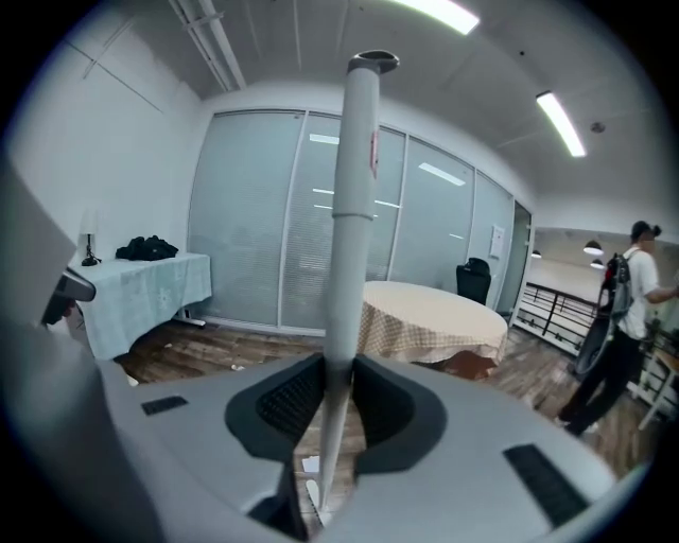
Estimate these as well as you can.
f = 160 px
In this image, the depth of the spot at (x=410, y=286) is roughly 1.330 m.
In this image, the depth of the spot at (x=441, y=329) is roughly 0.566 m.
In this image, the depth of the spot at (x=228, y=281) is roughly 1.450 m.
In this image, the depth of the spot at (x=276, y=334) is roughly 1.578 m.
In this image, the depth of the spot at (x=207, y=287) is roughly 1.341 m.
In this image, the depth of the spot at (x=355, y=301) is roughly 0.088 m.
